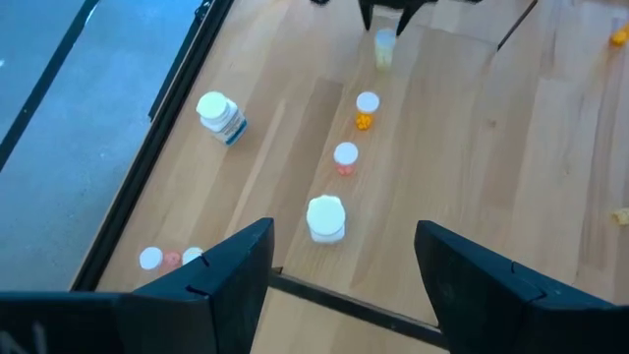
For alignment with the white bottle seen at (x=223, y=119), the direction of travel is left.
The forward offset of the white bottle seen at (x=223, y=119) from the gripper's fingertips along the gripper's axis is 335 millimeters.
